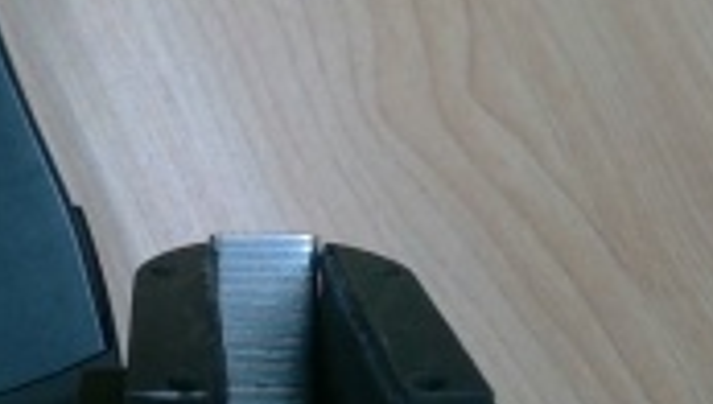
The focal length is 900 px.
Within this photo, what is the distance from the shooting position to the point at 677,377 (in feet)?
0.742

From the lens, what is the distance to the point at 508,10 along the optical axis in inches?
9.88

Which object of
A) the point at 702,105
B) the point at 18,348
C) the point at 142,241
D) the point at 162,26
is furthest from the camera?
the point at 702,105

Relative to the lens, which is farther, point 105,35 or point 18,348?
point 105,35

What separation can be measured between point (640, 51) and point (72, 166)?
0.497ft

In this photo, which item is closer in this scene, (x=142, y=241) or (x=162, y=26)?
(x=142, y=241)

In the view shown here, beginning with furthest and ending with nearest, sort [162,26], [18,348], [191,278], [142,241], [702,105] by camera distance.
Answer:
[702,105]
[162,26]
[142,241]
[18,348]
[191,278]

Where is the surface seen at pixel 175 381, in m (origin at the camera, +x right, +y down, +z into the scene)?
(-0.016, 0.016, 0.077)

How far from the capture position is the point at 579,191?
23.7 cm

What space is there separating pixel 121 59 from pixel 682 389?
0.156 metres

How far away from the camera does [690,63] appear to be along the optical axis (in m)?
0.257

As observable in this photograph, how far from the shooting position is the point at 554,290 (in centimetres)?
22.7

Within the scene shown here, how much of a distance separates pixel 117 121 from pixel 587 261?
120mm

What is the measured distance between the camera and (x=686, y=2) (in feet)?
0.866

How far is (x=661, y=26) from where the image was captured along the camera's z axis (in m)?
0.260

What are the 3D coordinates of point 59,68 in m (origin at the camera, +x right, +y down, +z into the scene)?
(-0.074, -0.034, 0.216)

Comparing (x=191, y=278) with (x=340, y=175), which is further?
(x=340, y=175)

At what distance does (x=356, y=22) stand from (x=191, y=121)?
52mm

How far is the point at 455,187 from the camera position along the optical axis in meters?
0.230

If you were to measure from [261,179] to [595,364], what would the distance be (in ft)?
0.296

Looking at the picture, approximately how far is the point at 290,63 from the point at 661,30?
0.100 m

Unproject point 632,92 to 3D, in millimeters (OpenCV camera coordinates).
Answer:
(69, -28, 251)

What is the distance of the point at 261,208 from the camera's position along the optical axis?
216mm
